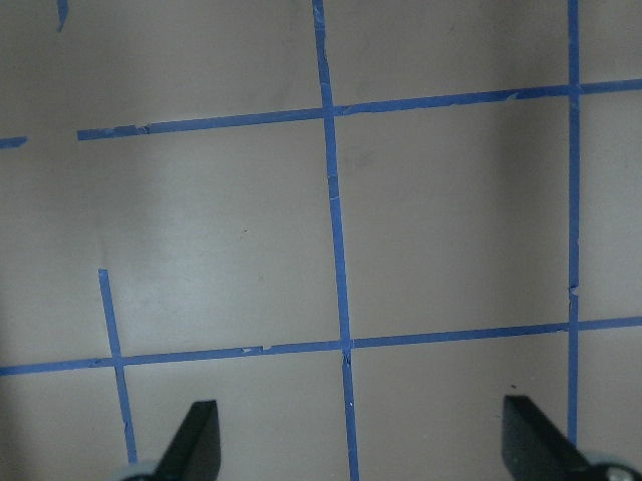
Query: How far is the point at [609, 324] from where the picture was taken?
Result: About 0.486 m.
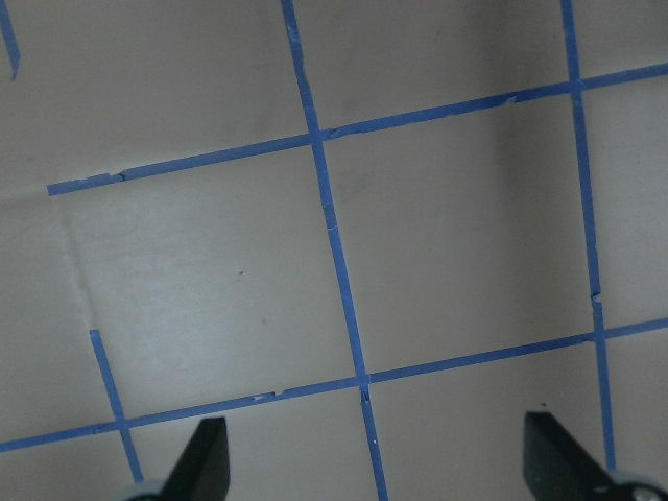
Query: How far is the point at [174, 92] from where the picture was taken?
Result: About 0.431 m.
